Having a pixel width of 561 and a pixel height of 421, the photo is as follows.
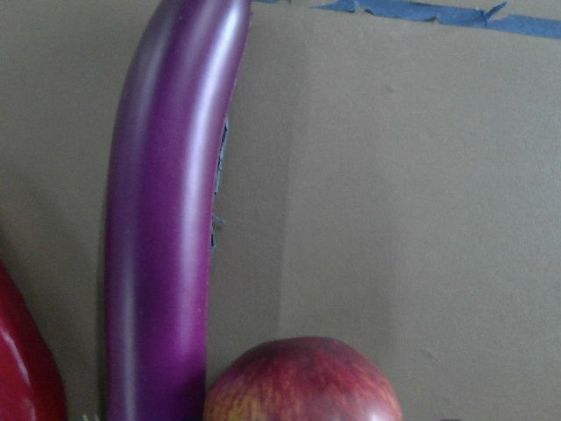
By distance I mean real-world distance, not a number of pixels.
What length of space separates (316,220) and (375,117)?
0.059m

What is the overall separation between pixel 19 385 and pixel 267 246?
0.114m

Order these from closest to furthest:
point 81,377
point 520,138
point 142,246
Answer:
point 142,246
point 81,377
point 520,138

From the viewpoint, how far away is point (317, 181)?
0.194 m

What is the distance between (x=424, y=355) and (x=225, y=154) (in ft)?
0.434

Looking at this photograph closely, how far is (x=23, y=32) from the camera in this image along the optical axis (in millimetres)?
193

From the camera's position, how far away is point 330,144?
196mm

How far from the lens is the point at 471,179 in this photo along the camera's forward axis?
19.8 cm

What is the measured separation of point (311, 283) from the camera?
189 millimetres

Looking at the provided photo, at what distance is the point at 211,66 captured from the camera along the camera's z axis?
0.160m

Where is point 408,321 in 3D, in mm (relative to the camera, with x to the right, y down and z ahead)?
(59, 52, 190)

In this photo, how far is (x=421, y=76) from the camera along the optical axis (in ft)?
0.660

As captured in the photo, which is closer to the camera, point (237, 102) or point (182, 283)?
point (182, 283)

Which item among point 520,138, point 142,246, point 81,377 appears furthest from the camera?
point 520,138

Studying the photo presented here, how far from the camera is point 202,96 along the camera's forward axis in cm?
15.8

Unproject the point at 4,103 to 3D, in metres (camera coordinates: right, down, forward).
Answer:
(-0.130, -0.049, 0.189)

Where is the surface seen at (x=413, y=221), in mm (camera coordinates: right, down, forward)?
(63, 6, 194)

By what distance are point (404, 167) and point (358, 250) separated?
0.046 m

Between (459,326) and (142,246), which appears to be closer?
(142,246)

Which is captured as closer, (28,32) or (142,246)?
(142,246)

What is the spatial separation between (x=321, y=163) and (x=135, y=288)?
10.0cm

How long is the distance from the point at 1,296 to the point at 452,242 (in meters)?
0.200

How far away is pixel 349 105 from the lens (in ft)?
0.649
